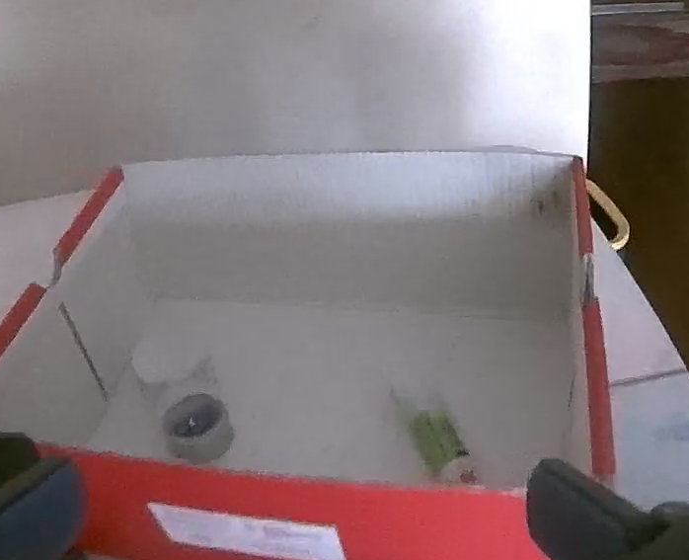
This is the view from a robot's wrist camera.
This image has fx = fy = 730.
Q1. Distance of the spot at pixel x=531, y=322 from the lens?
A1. approx. 17.0 inches

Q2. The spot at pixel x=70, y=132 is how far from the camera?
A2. approx. 49.9 inches

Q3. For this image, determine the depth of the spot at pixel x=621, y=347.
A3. approx. 16.1 inches

